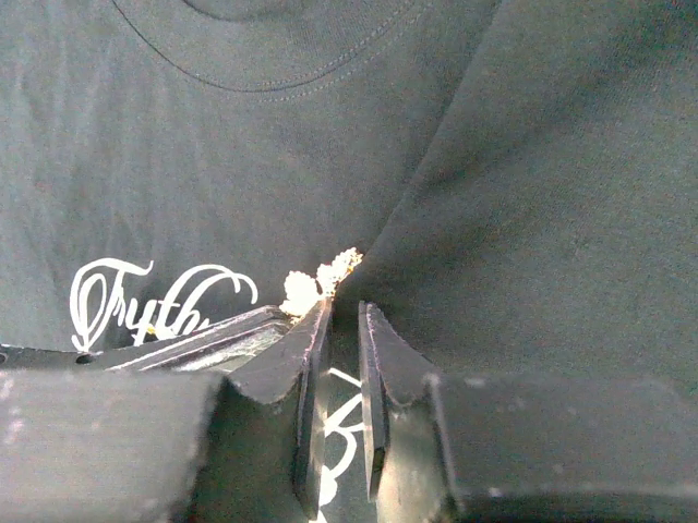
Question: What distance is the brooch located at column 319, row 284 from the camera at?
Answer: Estimated at 16.3 cm.

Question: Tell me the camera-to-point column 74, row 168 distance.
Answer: Roughly 21.2 cm from the viewpoint.

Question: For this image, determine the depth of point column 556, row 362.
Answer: Roughly 13.2 cm from the viewpoint.

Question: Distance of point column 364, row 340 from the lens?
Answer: Roughly 11.1 cm from the viewpoint.

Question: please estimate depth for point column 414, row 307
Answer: Its depth is about 14.9 cm.

